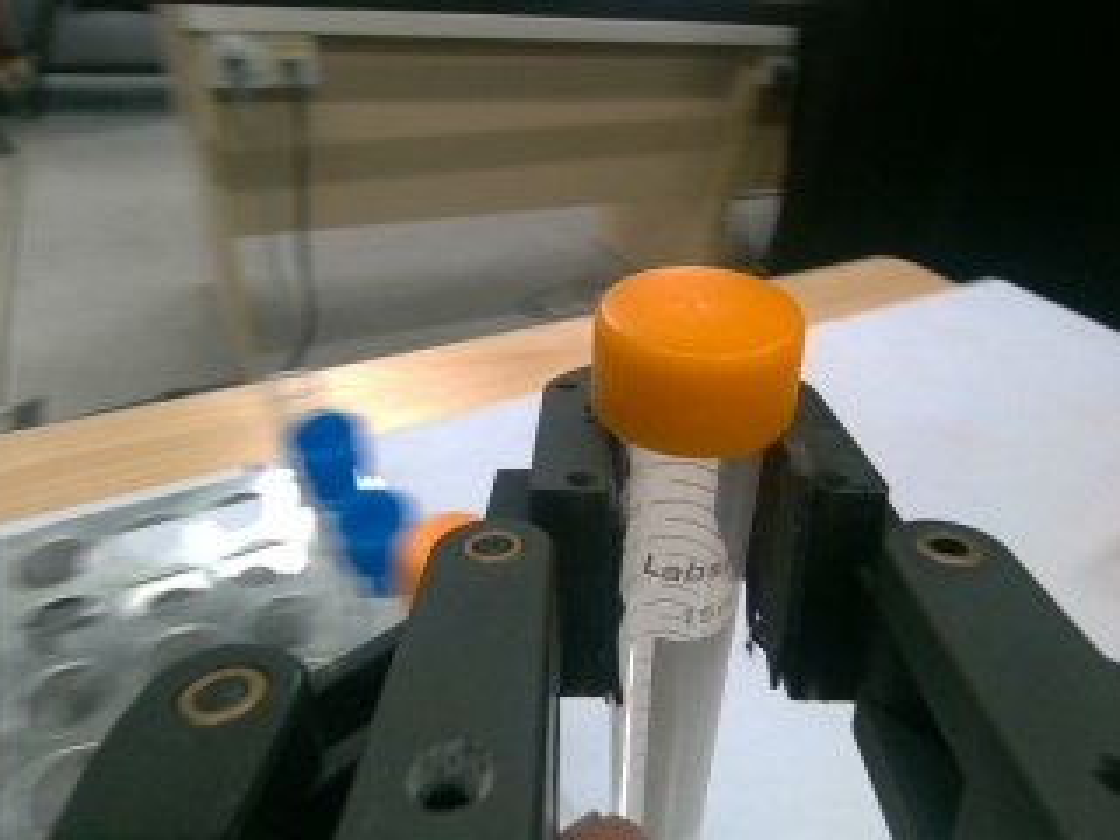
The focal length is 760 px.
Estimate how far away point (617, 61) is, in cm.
159.8
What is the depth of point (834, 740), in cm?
26.4
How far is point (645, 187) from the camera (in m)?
1.819
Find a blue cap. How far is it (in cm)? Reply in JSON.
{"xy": [369, 512], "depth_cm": 15.7}
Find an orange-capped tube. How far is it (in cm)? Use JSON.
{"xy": [701, 327], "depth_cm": 8.7}
